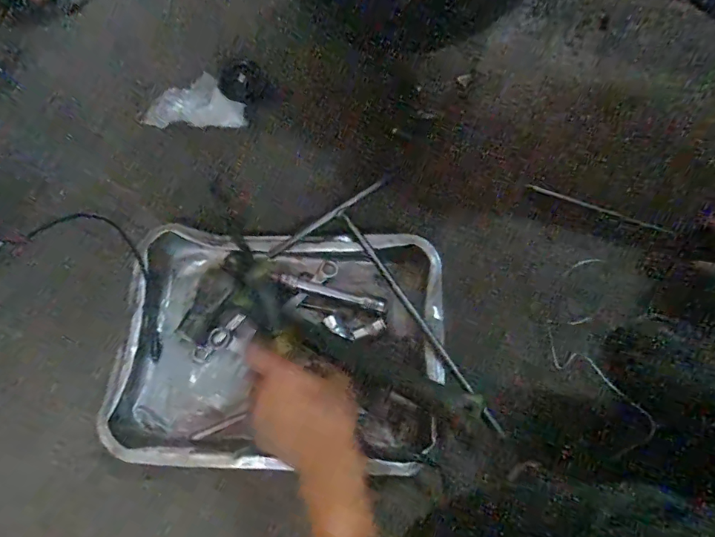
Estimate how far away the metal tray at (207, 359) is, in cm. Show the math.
Endpoints: (110, 373), (446, 373)
True span ~ 37.4 cm
Span in pixels = 446 - 110 = 336 px
Focal length ~ 440 px
Depth = focal length * true span / span in pixels = 440 * 37.4 / 336 = 49.0 cm
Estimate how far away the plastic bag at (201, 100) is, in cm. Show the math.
Endpoints: (140, 122), (248, 122)
True span ~ 14.5 cm
Span in pixels = 248 - 140 = 108 px
Depth = focal length * true span / span in pixels = 440 * 14.5 / 108 = 59.1 cm
